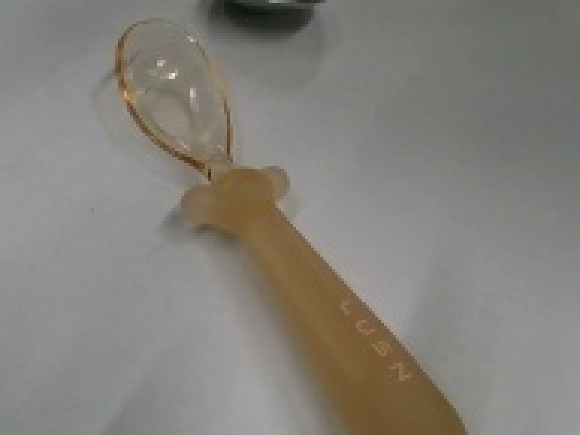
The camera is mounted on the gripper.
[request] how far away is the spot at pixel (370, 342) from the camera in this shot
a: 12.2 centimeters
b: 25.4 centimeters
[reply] a
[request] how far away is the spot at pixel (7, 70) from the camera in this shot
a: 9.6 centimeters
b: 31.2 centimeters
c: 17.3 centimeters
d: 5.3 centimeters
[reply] c
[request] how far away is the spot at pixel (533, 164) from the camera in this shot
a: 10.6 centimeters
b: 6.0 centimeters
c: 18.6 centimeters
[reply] c
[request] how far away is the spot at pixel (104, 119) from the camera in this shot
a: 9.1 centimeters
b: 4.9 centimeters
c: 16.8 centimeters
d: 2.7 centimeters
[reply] c
